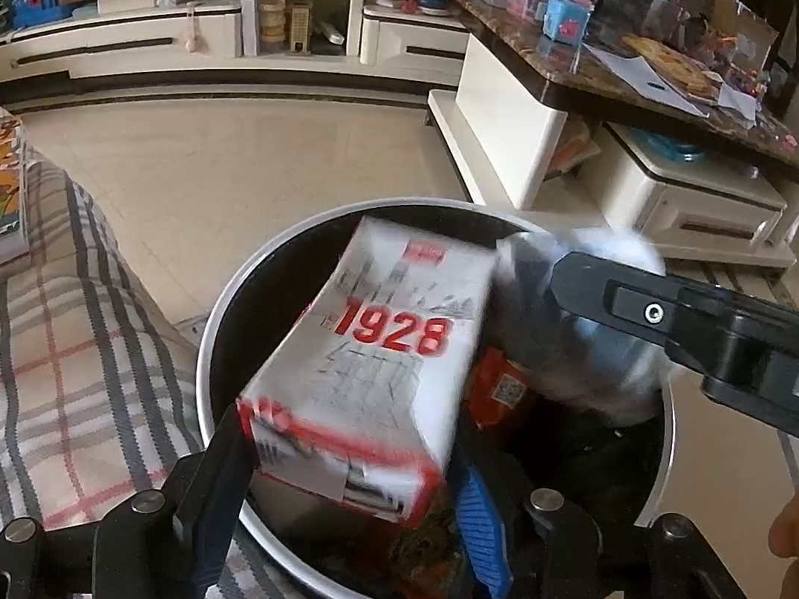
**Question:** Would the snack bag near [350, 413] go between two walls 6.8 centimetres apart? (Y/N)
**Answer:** Y

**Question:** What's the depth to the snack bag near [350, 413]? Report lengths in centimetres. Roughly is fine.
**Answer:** 9 centimetres

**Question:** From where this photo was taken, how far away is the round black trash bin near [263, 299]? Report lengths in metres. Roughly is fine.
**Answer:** 0.20 metres

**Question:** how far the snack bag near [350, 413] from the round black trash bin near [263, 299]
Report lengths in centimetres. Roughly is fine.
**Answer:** 11 centimetres

